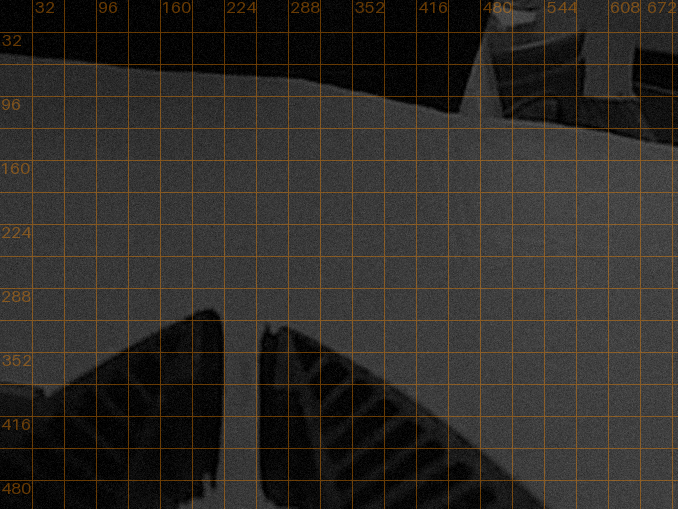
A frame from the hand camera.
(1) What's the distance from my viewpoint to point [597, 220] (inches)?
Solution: about 17.7 inches
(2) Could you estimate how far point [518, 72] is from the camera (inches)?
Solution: about 50.9 inches
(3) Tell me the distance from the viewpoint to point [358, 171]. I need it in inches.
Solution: about 17.6 inches
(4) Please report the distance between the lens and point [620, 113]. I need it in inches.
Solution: about 70.0 inches
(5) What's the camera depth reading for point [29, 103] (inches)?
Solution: about 17.3 inches
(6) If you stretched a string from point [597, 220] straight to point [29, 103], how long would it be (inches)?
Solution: about 8.9 inches
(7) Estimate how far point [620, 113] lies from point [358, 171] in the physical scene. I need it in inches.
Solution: about 55.6 inches
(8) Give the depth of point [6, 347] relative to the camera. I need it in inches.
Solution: about 13.0 inches
